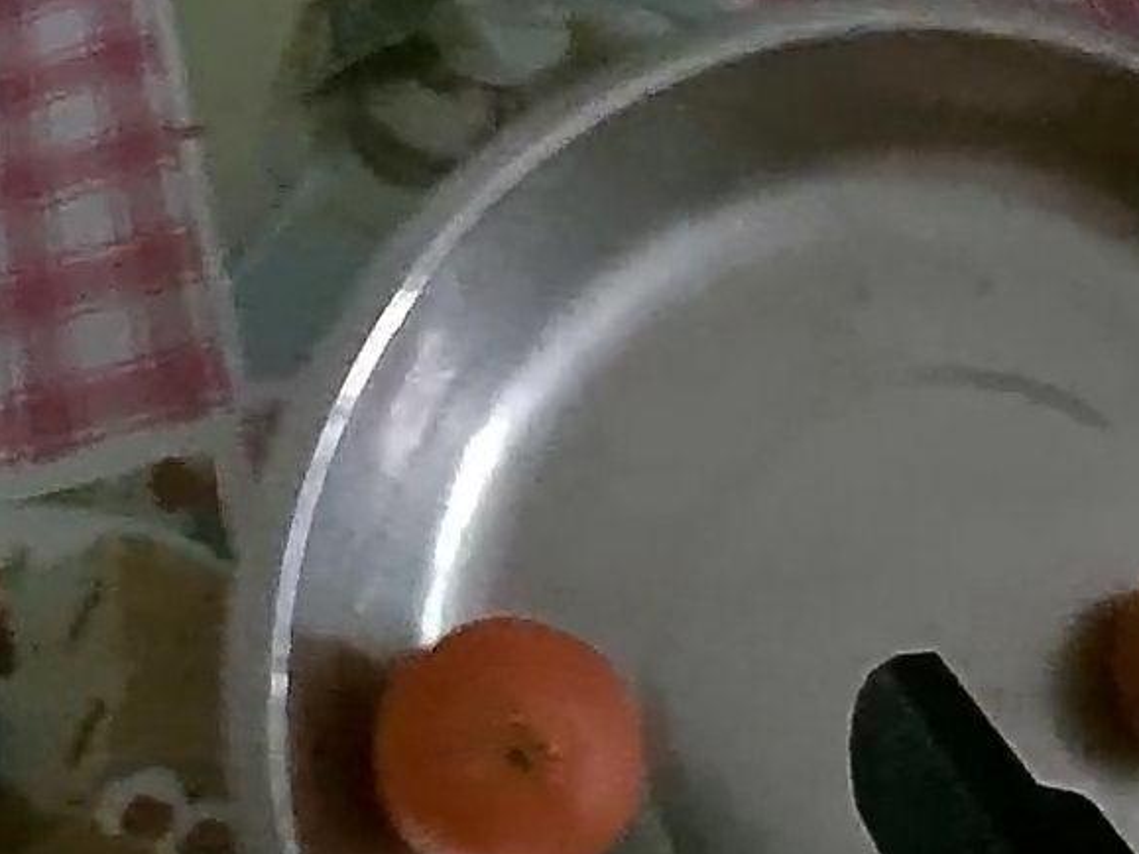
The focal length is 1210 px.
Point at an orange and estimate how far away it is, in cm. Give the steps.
Position in the image: (508, 748)
Opposite edges: (374, 750), (644, 750)
Size in pixels = 644 − 374 = 270 px
True size ≈ 3.9 cm
Distance from the camera = focal length × true size ÷ size in pixels = 1210 × 3.9 ÷ 270 = 17.5 cm
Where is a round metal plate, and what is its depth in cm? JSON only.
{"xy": [848, 339], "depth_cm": 21.3}
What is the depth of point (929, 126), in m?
0.213
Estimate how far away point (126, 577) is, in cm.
21.2
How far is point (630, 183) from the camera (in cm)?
20.8
